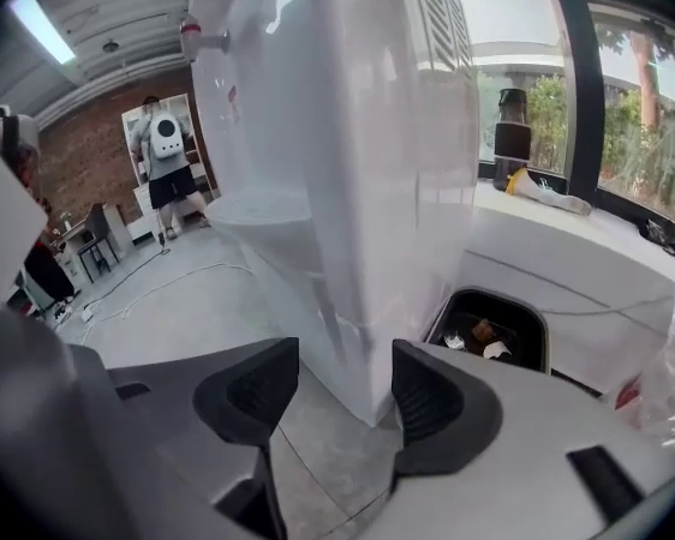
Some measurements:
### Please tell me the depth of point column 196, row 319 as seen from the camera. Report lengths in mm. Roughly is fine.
Looking through the camera, point column 196, row 319 is about 670 mm away.

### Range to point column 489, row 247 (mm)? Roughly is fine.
Along the camera's viewing axis, point column 489, row 247 is 280 mm out.

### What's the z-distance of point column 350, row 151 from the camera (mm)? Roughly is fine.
Point column 350, row 151 sits 74 mm from the camera.

